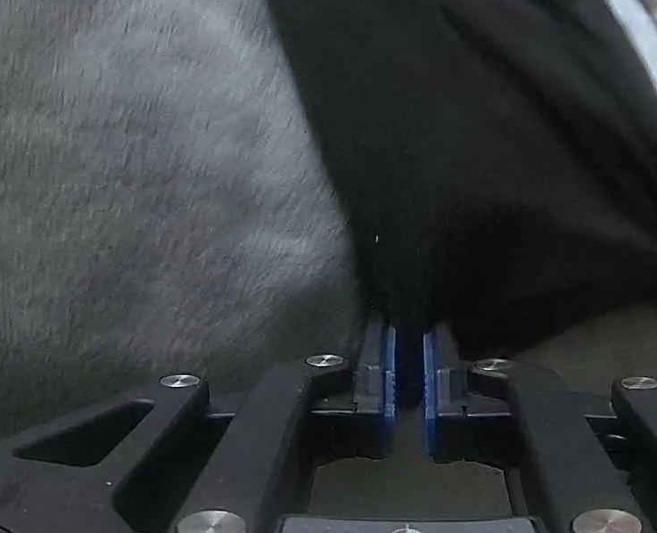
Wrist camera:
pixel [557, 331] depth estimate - 19.6 cm
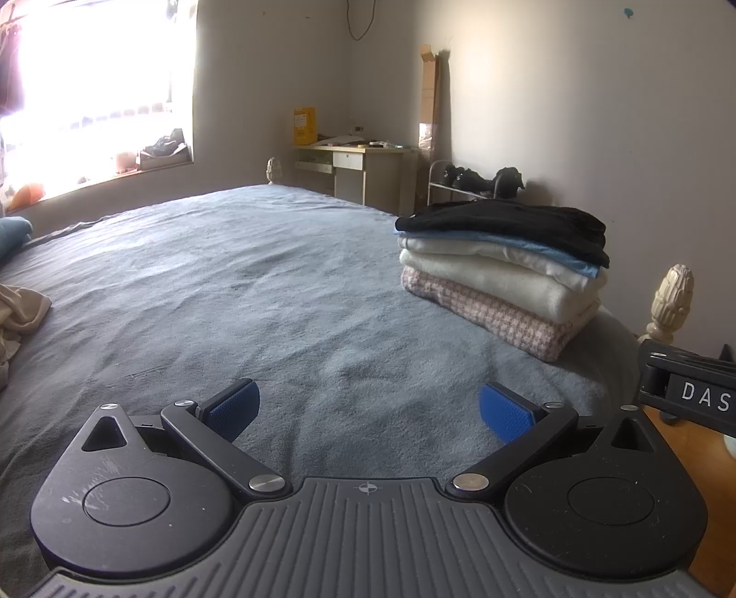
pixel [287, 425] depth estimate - 31.8 cm
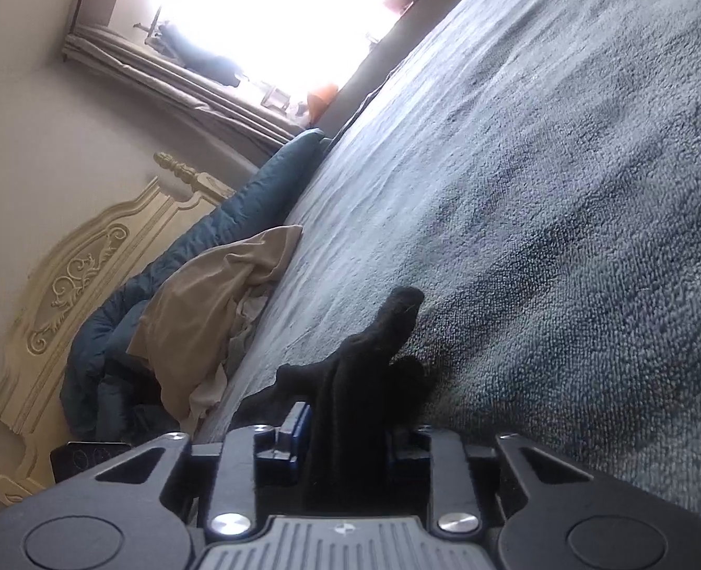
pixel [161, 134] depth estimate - 209.6 cm
